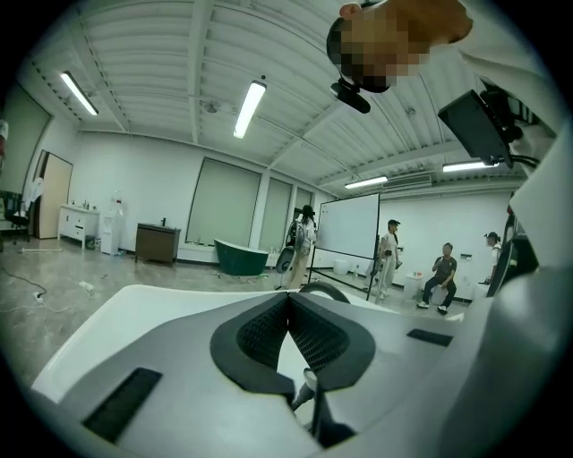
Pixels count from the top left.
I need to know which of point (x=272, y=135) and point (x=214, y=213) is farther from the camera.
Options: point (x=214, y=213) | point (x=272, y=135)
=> point (x=214, y=213)
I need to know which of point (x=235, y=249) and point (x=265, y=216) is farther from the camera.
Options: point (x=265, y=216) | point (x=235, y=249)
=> point (x=265, y=216)
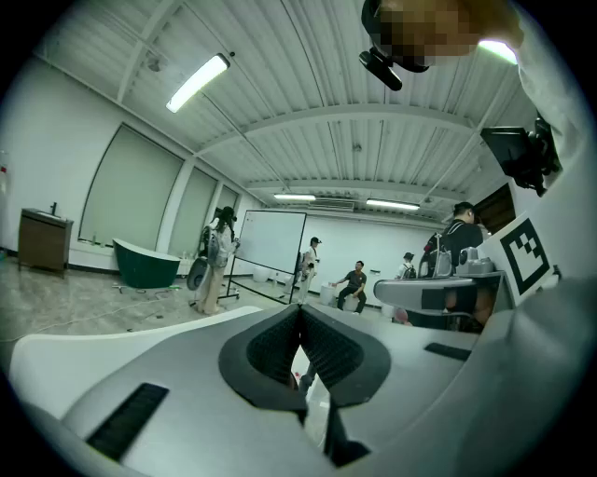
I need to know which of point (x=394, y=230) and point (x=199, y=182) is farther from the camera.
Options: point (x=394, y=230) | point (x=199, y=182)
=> point (x=394, y=230)
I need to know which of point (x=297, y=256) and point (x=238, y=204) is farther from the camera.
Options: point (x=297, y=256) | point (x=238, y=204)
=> point (x=238, y=204)
